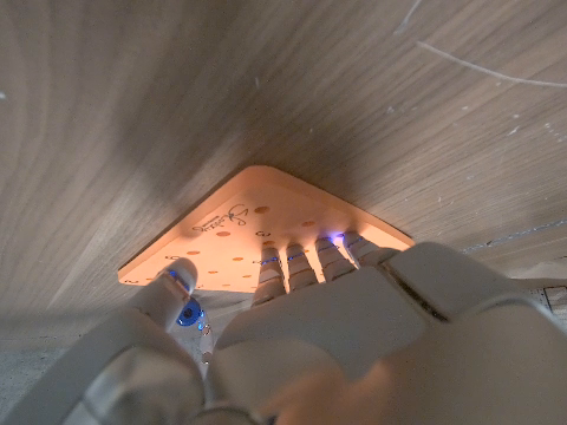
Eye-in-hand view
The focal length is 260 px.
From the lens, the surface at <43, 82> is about 9.1 centimetres away.
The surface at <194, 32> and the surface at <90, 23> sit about 2.8 centimetres from each other.
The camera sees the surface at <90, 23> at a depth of 7.8 centimetres.
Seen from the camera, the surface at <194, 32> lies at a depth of 8.0 centimetres.
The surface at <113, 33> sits 8.0 centimetres from the camera.
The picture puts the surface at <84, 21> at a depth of 7.8 centimetres.
